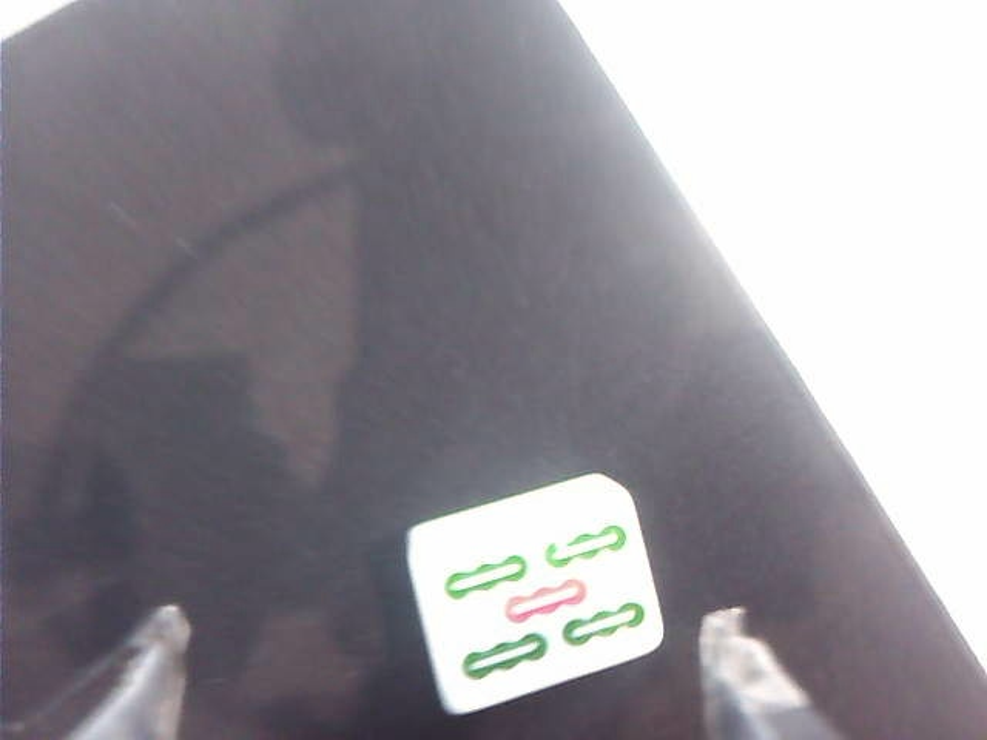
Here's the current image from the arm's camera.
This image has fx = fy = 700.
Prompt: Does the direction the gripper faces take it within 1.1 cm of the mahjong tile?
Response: No

